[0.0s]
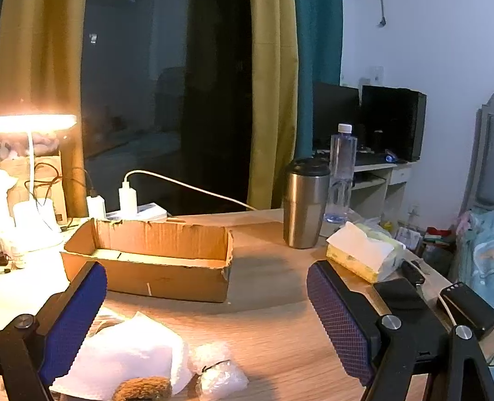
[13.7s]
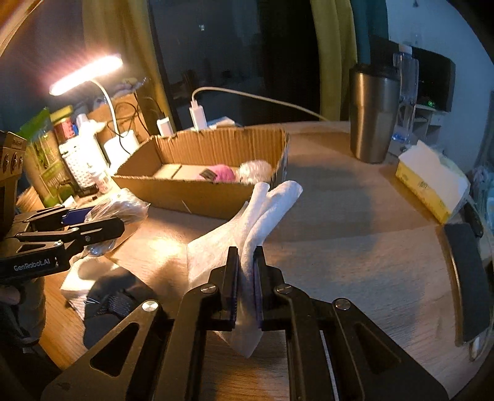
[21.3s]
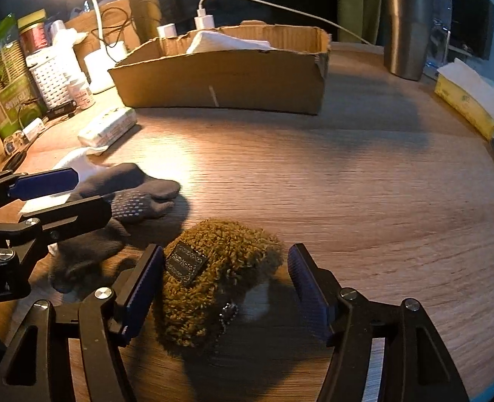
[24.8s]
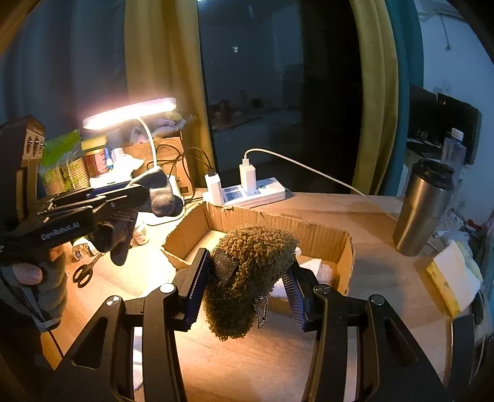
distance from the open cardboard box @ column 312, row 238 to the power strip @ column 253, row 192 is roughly 20.0 cm
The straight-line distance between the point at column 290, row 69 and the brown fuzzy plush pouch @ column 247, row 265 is 88.2 cm.
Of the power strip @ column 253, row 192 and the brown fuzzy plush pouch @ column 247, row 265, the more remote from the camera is the power strip.
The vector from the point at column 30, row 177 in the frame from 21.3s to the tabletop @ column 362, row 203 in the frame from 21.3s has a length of 24.2 cm.
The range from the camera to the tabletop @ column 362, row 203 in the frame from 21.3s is 14.7 cm.
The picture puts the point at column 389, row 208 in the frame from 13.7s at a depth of 19.8 cm.
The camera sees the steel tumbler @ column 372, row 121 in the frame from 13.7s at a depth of 22.3 cm.
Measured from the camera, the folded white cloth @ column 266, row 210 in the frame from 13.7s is 12.4 cm away.
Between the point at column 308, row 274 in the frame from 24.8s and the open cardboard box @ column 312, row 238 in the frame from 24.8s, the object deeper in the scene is the open cardboard box @ column 312, row 238 in the frame from 24.8s.
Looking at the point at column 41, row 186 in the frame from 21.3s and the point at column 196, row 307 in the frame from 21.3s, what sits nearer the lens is the point at column 196, row 307 in the frame from 21.3s.
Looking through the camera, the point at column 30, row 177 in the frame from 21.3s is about 11.5 cm away.
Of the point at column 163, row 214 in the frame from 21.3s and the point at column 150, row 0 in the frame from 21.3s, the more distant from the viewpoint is the point at column 150, row 0 in the frame from 21.3s.
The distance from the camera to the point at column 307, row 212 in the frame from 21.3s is 14.9 cm.
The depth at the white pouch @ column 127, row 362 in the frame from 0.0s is 23.5 cm.
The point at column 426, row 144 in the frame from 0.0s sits 171.5 cm from the camera.
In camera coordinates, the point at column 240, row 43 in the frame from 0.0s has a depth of 115.0 cm.
